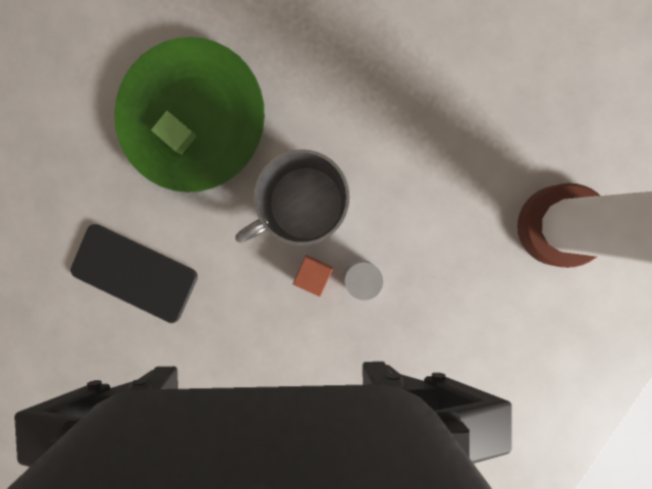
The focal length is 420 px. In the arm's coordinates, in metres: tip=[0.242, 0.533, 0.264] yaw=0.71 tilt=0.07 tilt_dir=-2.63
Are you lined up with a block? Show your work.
Block: pixel (313, 275)
Spot straight below the gripper: (304, 280)
Error right in the image ≈ 0.009 m
Error up in the image ≈ 0.006 m
Image right, in the arm's axes = (cos(yaw), sin(yaw)) = (cos(0.71), sin(0.71)) = (0.758, 0.652)
Image up, in the arm's axes = (-sin(yaw), cos(yaw)) = (-0.652, 0.758)
Move = error right × image right + error up × image up = 0.009 × (0.758, 0.652) + 0.006 × (-0.652, 0.758) = (0.003, 0.010) m
Target = tip + move = (0.242, 0.533) + (0.003, 0.010) = (0.245, 0.543) m
Distance to move = √(0.003² + 0.010²) = 0.010 m
Lined up (within 0.02 m)? 0.010 < 0.02, so yes
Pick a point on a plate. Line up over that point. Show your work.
Plate: pixel (198, 102)
Spot straight below the gripper: (304, 280)
Error right in the image ≈ -0.119 m
Error up in the image ≈ 0.204 m
Image right, in the arm's axes = (cos(yaw), sin(yaw)) = (cos(0.71), sin(0.71)) = (0.758, 0.652)
Image up, in the arm's axes = (-sin(yaw), cos(yaw)) = (-0.652, 0.758)
Move = error right × image right + error up × image up = -0.119 × (0.758, 0.652) + 0.204 × (-0.652, 0.758) = (-0.223, 0.077) m
Target = tip + move = (0.242, 0.533) + (-0.223, 0.077) = (0.019, 0.610) m
Distance to move = √((-0.223)² + 0.077²) = 0.236 m
Already lined up (within 0.02 m)? 0.236 ≥ 0.02, so no
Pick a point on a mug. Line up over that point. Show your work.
Mug: pixel (299, 199)
Spot straight below the gripper: (304, 280)
Error right in the image ≈ -0.006 m
Error up in the image ≈ 0.090 m
Image right, in the arm's axes = (cos(yaw), sin(yaw)) = (cos(0.71), sin(0.71)) = (0.758, 0.652)
Image up, in the arm's axes = (-sin(yaw), cos(yaw)) = (-0.652, 0.758)
Move = error right × image right + error up × image up = -0.006 × (0.758, 0.652) + 0.090 × (-0.652, 0.758) = (-0.063, 0.064) m
Target = tip + move = (0.242, 0.533) + (-0.063, 0.064) = (0.179, 0.597) m
Distance to move = √((-0.063)² + 0.064²) = 0.090 m
Already lined up (within 0.02 m)? 0.090 ≥ 0.02, so no
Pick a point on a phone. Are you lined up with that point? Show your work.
Phone: pixel (133, 273)
Spot straight below the gripper: (304, 280)
Error right in the image ≈ -0.201 m
Error up in the image ≈ 0.008 m
Image right, in the arm's axes = (cos(yaw), sin(yaw)) = (cos(0.71), sin(0.71)) = (0.758, 0.652)
Image up, in the arm's axes = (-sin(yaw), cos(yaw)) = (-0.652, 0.758)
Move = error right × image right + error up × image up = -0.201 × (0.758, 0.652) + 0.008 × (-0.652, 0.758) = (-0.158, -0.125) m
Target = tip + move = (0.242, 0.533) + (-0.158, -0.125) = (0.084, 0.408) m
Distance to move = √((-0.158)² + (-0.125)²) = 0.201 m
Lined up (within 0.02 m)? 0.201 ≥ 0.02, so no
